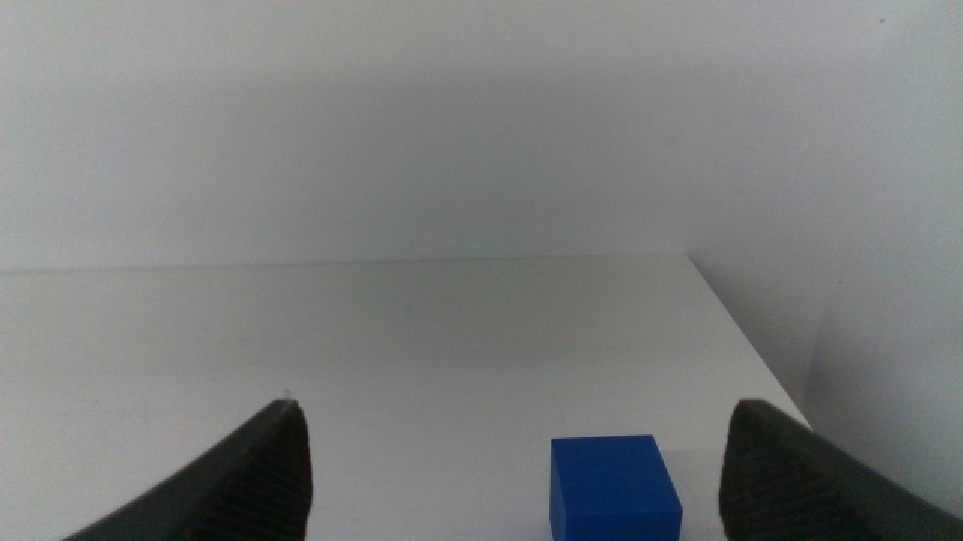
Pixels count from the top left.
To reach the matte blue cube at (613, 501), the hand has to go right.
